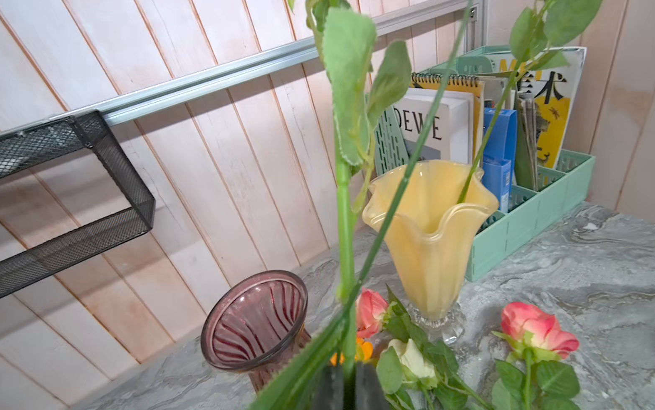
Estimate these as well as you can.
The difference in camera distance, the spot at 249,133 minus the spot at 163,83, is 11 centimetres.
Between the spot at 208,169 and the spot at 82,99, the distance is 17 centimetres.
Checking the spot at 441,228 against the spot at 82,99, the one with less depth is the spot at 441,228.
